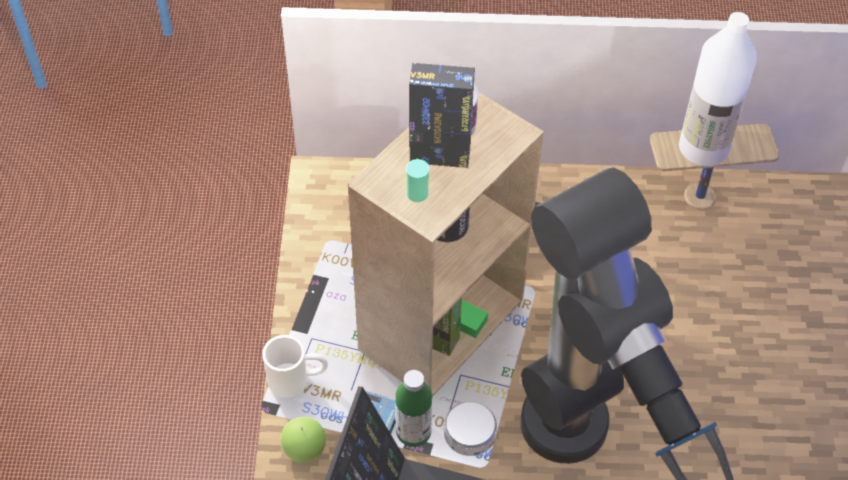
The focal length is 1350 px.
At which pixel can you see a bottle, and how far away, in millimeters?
(718, 93), 2197 millimeters

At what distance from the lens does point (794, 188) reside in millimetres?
2507

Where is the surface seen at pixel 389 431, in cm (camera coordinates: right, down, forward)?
(-5.4, 29.8, 210.5)

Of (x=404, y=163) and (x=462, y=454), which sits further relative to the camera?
(x=462, y=454)

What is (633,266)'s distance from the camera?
1.83 metres

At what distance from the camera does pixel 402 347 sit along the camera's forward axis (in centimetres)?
216.7

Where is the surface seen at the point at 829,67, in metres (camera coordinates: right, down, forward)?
(0.739, -0.314, 2.467)

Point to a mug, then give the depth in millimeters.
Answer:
(288, 366), 2271 millimeters

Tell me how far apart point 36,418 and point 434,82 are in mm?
1682

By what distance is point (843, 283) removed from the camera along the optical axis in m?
2.38

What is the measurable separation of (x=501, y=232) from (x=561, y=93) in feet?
1.60

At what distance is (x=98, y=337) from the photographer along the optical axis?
3.22m

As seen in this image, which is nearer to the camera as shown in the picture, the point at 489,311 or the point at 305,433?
the point at 305,433

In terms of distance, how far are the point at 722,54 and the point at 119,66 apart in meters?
2.07

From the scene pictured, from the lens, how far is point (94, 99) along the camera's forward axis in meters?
3.66

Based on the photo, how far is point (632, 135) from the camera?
2.64 m

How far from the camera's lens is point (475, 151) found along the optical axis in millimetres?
1968

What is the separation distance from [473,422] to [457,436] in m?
0.04

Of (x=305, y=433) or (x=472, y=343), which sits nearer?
(x=305, y=433)
